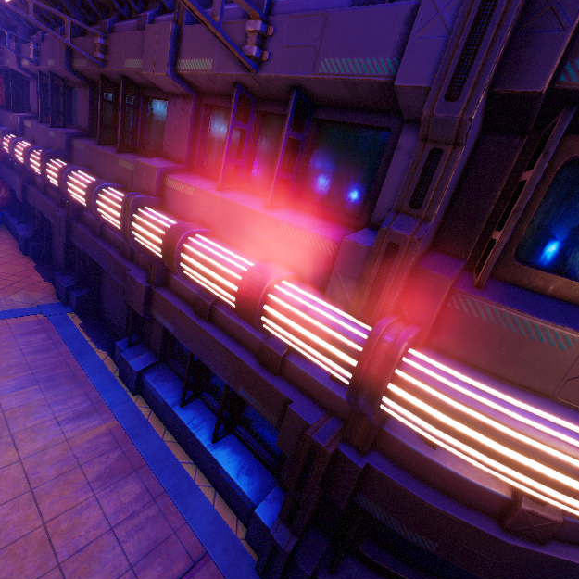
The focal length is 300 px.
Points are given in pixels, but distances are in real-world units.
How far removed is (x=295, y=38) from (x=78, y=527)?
7.73 metres

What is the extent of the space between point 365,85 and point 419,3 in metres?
0.75

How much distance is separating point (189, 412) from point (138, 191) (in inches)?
189

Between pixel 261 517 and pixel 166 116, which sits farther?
pixel 166 116

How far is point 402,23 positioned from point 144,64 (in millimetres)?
4740

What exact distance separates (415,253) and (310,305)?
1.21m

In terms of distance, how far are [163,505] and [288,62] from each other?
23.8 ft

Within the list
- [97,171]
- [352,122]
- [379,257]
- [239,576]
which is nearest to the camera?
[379,257]

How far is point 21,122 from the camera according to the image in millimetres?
10928

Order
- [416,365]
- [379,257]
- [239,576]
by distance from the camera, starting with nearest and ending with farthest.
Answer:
[416,365] → [379,257] → [239,576]

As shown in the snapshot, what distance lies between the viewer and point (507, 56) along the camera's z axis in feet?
7.49

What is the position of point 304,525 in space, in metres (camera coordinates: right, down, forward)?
(0.22, 3.44, 4.34)

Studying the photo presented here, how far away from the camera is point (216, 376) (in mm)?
6568

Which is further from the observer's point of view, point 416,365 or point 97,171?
point 97,171

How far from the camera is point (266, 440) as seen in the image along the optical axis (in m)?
5.80

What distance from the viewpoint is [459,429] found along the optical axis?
8.07 ft

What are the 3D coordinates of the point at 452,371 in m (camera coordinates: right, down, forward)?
(1.44, 0.73, 2.63)

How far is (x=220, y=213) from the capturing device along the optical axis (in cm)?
476

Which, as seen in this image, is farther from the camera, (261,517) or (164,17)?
(164,17)

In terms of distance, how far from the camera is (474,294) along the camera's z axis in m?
2.76

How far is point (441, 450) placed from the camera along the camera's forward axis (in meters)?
3.52

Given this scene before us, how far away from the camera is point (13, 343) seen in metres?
7.95

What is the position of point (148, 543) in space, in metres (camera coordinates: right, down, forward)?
(-2.27, 4.08, 4.80)
